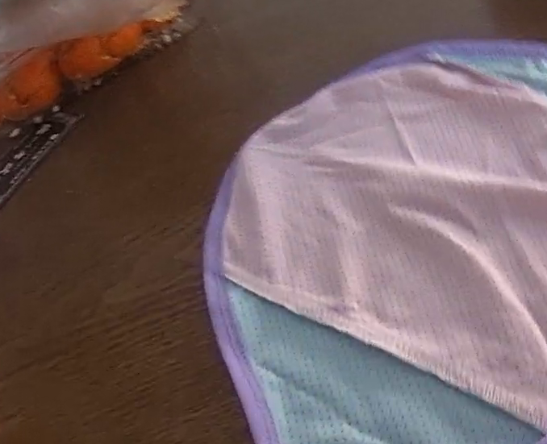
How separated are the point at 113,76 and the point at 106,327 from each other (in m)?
0.24

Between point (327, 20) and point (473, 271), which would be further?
point (327, 20)

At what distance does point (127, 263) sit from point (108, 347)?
0.05 m

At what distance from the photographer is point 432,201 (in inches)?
9.84

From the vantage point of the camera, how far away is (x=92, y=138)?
1.281 ft

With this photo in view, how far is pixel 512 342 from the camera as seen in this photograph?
197 mm

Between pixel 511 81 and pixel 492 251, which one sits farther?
pixel 511 81

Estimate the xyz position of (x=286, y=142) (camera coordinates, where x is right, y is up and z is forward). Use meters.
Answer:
(0.006, 0.041, 0.307)

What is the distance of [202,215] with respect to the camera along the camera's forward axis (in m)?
0.30

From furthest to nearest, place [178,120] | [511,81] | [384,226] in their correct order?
1. [178,120]
2. [511,81]
3. [384,226]

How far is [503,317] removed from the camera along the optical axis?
0.20 meters

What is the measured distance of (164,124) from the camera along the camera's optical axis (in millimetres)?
367

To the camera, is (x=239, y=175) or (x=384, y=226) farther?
(x=239, y=175)

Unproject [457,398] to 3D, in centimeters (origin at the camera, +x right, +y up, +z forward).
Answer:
(6.3, -5.9, 19.2)

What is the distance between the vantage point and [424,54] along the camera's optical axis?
323mm

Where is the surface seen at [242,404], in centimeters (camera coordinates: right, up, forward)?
(-1.2, -6.7, 21.5)

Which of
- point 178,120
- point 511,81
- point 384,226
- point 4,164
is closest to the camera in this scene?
point 384,226

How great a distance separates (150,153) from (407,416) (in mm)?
225

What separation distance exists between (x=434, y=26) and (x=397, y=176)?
142 mm

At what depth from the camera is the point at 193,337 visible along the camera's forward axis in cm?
25.1

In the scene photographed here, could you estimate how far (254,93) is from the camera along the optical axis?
0.36 m

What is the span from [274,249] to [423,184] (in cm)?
7.0

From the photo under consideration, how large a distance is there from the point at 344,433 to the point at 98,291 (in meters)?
0.15
